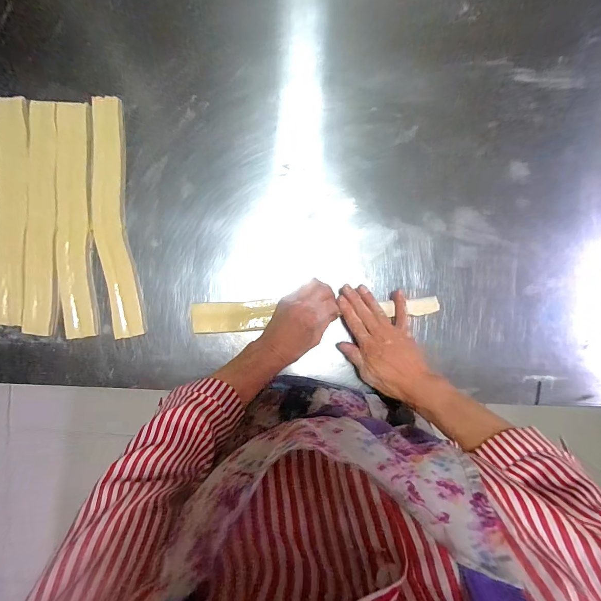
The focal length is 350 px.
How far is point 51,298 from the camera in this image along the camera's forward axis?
0.491m

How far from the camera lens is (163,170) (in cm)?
51.5

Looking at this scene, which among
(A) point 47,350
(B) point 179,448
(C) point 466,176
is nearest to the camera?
(B) point 179,448

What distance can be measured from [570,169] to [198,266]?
0.574 meters

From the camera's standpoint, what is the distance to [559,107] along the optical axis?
562 millimetres

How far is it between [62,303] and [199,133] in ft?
1.056

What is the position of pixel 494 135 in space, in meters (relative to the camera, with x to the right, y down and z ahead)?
(0.282, -0.239, 0.557)

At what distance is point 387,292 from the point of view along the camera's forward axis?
531 mm

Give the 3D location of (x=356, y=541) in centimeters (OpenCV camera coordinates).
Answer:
(2.9, 12.9, 17.6)

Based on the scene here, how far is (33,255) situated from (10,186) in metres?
0.105

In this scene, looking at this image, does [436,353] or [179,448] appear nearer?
[179,448]

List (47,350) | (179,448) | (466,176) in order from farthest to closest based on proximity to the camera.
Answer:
(466,176) → (47,350) → (179,448)

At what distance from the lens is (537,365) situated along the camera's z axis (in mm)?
550

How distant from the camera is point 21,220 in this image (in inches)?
19.37

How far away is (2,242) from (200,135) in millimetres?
334

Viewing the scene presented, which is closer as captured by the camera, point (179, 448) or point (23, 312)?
point (179, 448)

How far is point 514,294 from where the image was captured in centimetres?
55.0

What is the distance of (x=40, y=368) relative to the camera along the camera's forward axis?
48.6 cm

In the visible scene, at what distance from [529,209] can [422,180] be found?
0.166 m

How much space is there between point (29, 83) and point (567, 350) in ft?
2.955

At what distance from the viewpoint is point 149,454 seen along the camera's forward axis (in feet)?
0.921

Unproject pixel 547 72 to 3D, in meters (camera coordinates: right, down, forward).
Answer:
(0.357, -0.327, 0.566)
